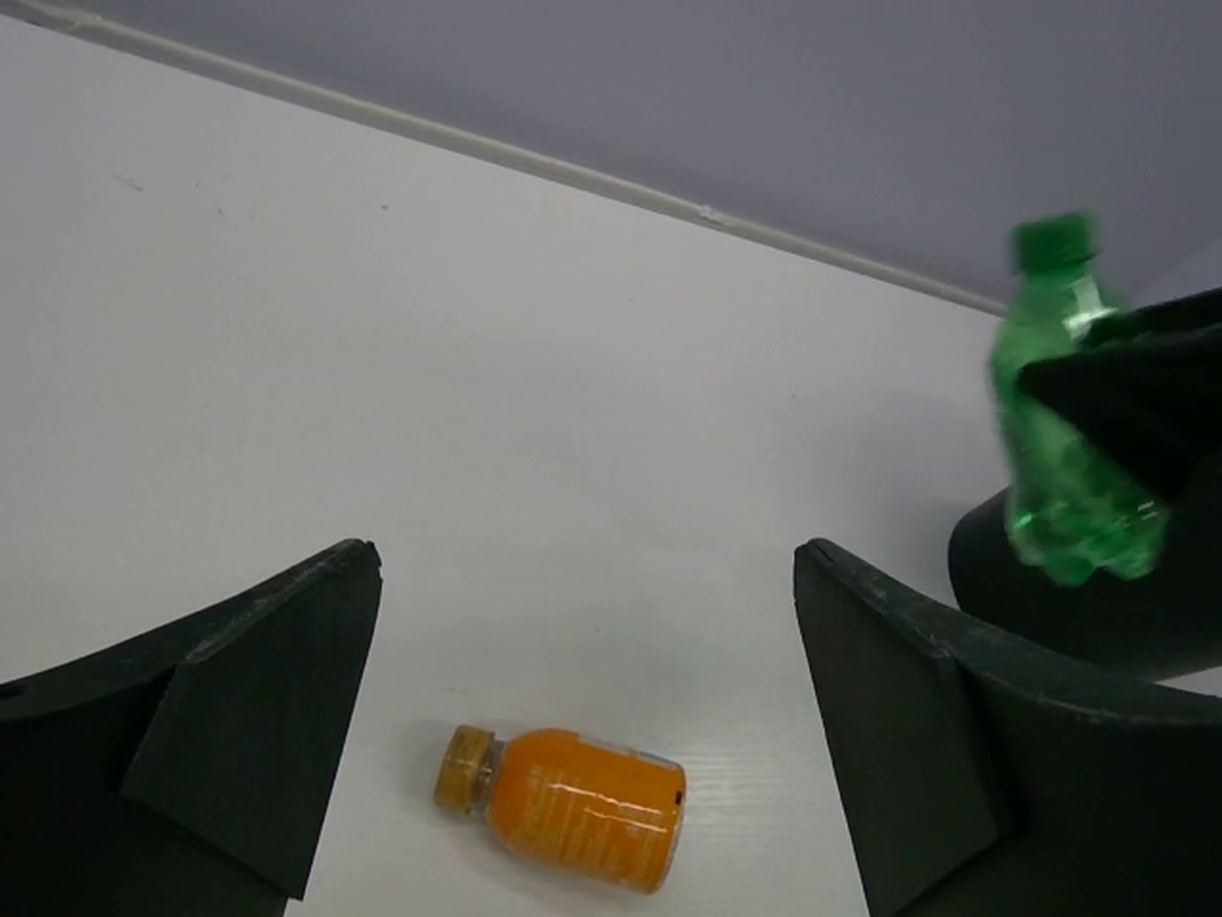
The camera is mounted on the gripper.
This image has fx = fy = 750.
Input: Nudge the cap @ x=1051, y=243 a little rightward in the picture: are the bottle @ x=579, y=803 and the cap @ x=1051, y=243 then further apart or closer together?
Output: further apart
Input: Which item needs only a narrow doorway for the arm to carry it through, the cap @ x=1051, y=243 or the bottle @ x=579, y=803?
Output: the cap
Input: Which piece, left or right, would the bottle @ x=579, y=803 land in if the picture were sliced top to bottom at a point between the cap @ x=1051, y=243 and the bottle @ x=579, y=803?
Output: left
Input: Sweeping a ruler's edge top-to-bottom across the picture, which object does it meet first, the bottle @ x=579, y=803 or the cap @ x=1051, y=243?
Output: the cap
